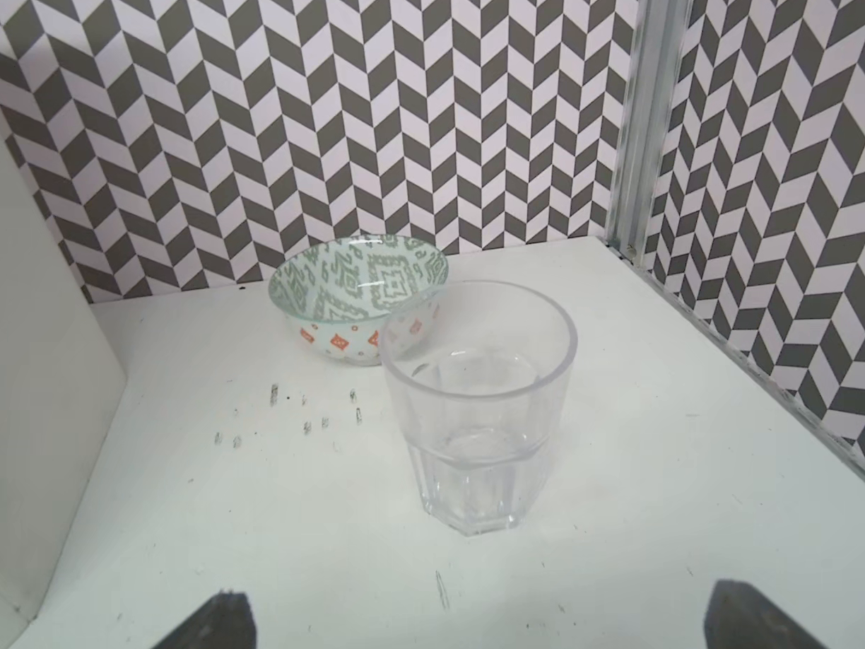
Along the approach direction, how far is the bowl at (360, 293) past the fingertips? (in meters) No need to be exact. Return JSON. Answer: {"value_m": 0.30}
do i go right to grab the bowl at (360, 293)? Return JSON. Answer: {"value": false}
